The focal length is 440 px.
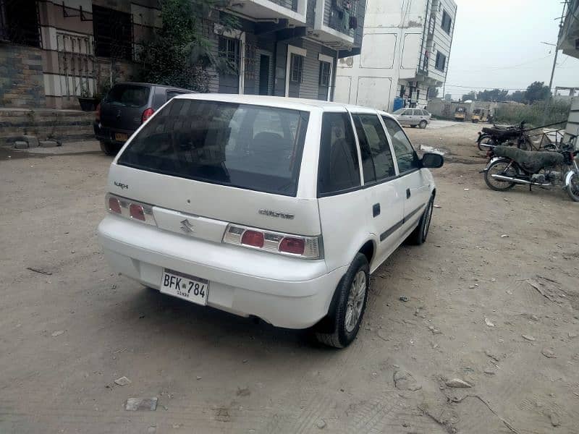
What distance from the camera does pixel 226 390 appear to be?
267 cm

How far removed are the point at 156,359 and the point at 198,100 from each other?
183cm

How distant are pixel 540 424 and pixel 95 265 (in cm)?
382

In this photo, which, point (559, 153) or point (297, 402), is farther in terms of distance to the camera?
point (559, 153)

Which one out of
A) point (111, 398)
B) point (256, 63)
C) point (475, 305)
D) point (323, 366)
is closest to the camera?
point (111, 398)

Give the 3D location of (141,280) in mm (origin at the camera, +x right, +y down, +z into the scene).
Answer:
(-1010, 432, 3014)

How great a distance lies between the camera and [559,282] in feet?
15.6

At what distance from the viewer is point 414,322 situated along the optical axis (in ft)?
12.2

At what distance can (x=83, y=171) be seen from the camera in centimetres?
830

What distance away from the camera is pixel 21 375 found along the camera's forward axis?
264 cm

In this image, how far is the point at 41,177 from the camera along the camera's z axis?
7484 millimetres

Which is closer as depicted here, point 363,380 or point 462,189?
point 363,380

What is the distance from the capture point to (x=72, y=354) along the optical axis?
2881 mm

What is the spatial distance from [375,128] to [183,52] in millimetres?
10159

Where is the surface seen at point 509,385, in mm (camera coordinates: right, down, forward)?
(1465, 1127, 2947)

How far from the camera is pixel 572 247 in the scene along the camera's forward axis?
6012mm

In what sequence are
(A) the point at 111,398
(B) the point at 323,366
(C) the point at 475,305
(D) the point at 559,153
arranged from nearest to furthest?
(A) the point at 111,398 < (B) the point at 323,366 < (C) the point at 475,305 < (D) the point at 559,153

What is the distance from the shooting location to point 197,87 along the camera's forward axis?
13562mm

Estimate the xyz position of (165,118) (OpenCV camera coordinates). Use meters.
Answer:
(-0.91, -0.72, 3.25)

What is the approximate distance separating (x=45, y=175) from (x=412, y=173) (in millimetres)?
6361

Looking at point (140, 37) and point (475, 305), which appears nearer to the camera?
point (475, 305)

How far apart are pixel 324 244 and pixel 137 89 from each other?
26.7 ft

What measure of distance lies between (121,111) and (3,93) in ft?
13.6
